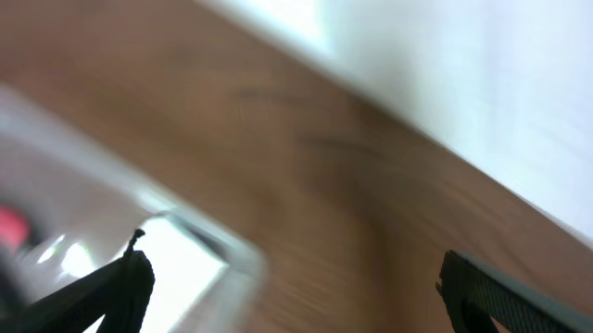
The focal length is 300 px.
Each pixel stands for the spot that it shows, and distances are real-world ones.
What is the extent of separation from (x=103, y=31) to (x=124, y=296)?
368mm

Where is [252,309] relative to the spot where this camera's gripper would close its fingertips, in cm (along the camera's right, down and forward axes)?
(-4.4, 11.9, 22.4)

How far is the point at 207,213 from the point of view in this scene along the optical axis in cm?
32.9

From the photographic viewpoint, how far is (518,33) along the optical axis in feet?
0.88

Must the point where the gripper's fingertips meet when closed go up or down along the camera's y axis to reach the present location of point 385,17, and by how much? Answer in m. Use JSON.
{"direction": "up", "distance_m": 0.186}

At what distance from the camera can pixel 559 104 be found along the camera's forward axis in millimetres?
307

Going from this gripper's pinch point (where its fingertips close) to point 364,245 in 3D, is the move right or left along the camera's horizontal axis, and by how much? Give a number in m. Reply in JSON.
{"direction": "right", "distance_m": 0.087}

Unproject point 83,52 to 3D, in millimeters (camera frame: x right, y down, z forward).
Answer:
(-235, -127, 333)

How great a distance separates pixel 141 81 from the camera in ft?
1.12

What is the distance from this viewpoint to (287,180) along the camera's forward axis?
36.1 centimetres

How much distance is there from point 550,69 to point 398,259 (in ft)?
0.83

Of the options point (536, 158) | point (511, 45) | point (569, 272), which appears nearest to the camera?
point (511, 45)

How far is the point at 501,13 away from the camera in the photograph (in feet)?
0.85

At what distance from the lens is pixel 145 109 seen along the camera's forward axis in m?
0.34

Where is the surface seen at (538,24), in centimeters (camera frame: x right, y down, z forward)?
(20.9, -12.0, 25.4)

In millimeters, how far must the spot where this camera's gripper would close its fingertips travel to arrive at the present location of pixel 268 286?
255

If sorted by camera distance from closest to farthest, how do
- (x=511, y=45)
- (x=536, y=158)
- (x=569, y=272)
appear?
(x=511, y=45), (x=536, y=158), (x=569, y=272)

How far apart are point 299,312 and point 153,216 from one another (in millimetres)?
189

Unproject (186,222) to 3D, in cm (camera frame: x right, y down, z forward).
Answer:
(-11.5, 6.1, 32.1)

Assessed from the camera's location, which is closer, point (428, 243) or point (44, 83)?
point (44, 83)

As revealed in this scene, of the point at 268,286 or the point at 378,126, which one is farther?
the point at 378,126

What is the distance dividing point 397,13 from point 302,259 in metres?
0.28

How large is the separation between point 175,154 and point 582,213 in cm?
56.4

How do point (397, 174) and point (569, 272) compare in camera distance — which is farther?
point (569, 272)

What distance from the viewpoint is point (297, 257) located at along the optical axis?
1.126 feet

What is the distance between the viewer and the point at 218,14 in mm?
386

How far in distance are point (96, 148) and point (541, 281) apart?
59.8 centimetres
